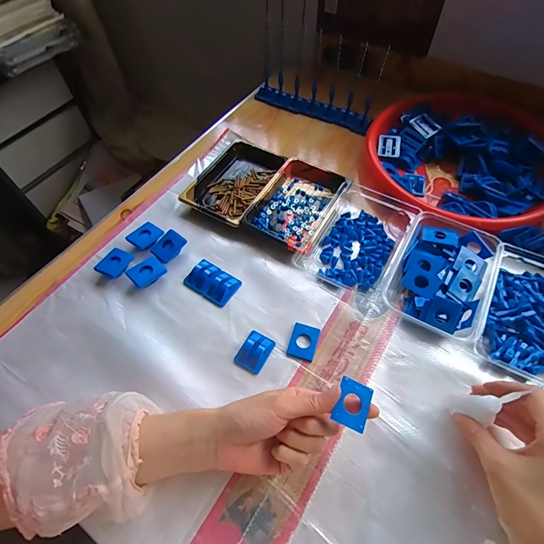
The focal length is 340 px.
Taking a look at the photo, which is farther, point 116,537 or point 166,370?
point 166,370

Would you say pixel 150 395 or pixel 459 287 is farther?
pixel 459 287

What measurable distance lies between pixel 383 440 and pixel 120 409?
0.263 m

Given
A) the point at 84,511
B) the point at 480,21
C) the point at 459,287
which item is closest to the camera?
the point at 84,511

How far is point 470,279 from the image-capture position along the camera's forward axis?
42.7 centimetres

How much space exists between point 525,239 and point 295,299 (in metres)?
0.330

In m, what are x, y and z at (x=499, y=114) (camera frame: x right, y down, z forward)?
(0.398, -0.275, 0.587)

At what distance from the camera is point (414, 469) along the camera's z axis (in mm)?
333

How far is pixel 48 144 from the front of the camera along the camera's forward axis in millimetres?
1093

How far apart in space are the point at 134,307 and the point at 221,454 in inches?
8.80

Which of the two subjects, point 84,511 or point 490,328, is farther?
point 490,328

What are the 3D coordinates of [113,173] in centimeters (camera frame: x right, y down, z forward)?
(-55.7, -34.8, 117.9)

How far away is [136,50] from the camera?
1.059 meters

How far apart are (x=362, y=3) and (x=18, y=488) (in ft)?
2.795

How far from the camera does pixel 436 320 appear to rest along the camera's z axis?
1.306 ft

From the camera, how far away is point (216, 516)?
318 mm

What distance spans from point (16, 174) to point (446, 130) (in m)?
1.233

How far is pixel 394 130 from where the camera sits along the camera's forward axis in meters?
0.585

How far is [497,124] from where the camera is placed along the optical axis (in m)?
0.577

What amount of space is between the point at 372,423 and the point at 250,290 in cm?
21.3

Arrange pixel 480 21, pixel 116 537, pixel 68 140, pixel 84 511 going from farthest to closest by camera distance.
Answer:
pixel 68 140
pixel 480 21
pixel 116 537
pixel 84 511

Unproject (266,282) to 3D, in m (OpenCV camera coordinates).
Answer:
(-0.008, 0.014, 0.453)

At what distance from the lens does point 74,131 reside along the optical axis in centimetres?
113.2
